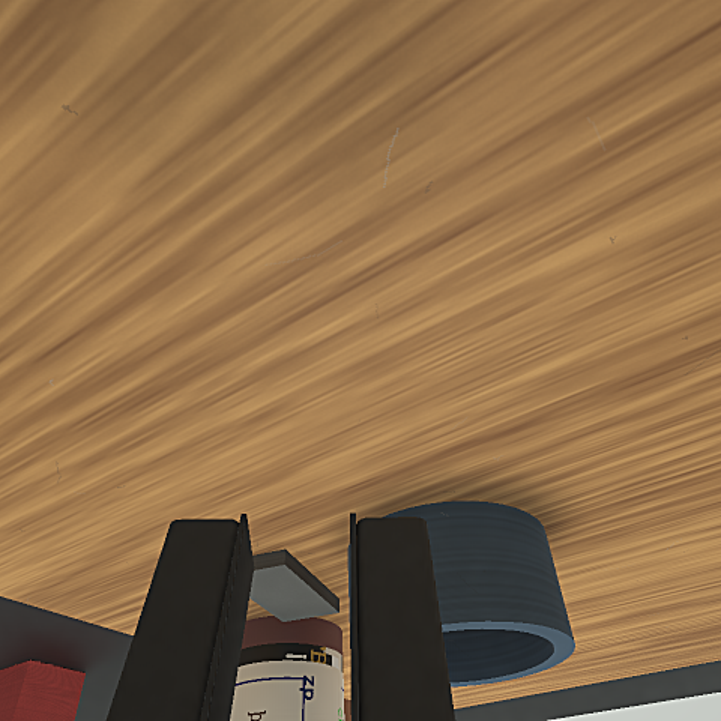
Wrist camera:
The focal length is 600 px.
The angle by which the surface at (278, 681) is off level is 90°.
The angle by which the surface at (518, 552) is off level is 90°.
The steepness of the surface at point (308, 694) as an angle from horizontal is 90°.
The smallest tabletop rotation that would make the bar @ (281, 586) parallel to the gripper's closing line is 70°.
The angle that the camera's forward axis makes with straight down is 48°.
